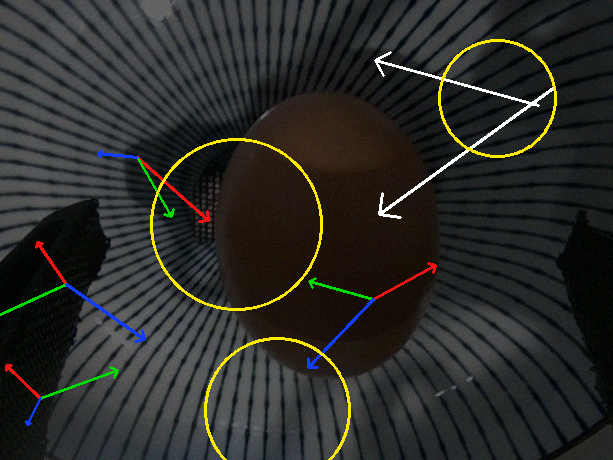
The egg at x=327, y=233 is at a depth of 10.3 centimetres.
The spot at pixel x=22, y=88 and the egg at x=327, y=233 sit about 7.6 centimetres from each other.
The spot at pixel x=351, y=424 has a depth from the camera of 17.1 centimetres.
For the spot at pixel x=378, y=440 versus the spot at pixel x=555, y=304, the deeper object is the spot at pixel x=378, y=440.
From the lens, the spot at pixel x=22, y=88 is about 12.8 centimetres away.
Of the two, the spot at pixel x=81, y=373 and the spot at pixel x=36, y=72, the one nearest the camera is the spot at pixel x=36, y=72.
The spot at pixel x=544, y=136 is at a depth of 12.9 centimetres.
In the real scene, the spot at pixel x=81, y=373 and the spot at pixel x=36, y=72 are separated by 8.2 centimetres, point to point.
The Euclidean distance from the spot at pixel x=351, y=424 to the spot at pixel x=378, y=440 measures 0.9 centimetres.
